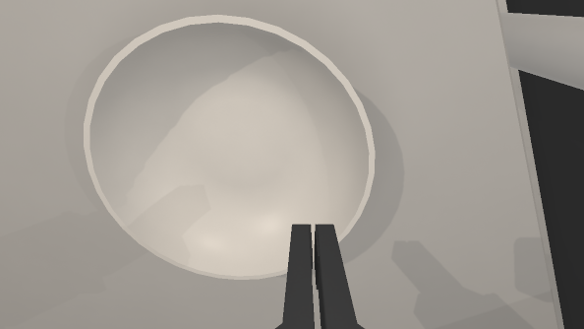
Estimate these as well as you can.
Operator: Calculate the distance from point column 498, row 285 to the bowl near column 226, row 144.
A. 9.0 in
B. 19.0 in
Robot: A.
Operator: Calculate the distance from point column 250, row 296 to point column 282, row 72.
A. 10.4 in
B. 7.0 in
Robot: B.
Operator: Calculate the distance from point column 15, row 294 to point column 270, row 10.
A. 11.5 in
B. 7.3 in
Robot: A.
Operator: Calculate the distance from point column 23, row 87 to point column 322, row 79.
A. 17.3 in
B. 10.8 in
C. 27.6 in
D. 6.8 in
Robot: D.
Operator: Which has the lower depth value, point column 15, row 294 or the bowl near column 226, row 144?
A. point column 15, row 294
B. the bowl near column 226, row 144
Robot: B.
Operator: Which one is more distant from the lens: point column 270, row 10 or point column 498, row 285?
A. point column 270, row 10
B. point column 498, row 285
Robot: B.
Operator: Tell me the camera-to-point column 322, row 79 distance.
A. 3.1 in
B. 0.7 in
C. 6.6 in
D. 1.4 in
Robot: C.
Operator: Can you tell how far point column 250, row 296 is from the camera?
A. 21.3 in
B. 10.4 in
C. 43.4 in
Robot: B.
